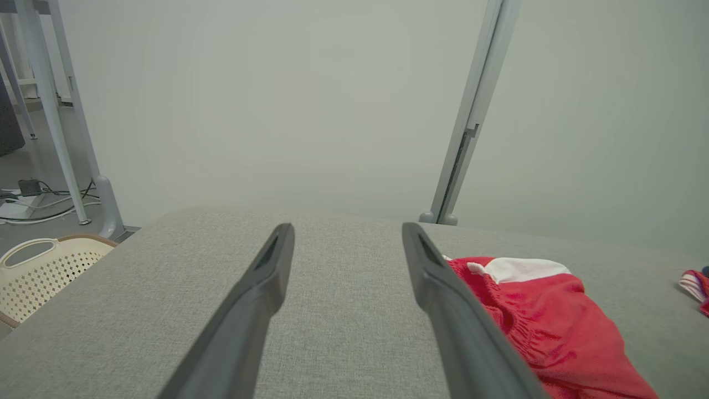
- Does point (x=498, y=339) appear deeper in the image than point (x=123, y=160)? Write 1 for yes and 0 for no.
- 0
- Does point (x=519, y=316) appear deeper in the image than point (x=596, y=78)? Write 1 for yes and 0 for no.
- 0
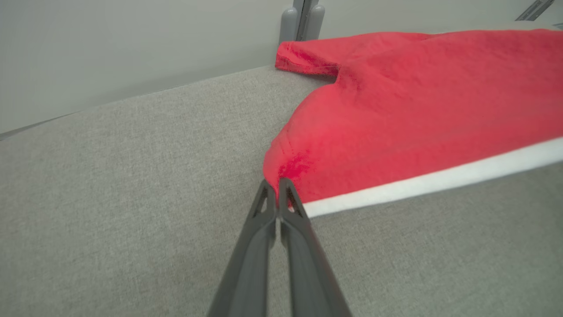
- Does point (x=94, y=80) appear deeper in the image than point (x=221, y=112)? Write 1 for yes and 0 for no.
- 1
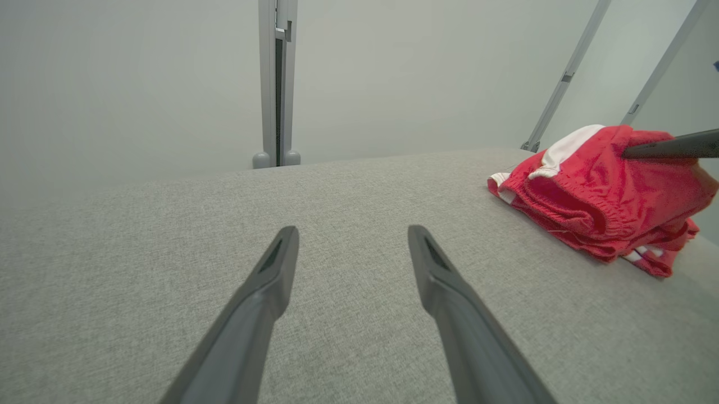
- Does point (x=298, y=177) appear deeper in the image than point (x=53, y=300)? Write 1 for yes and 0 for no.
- 1
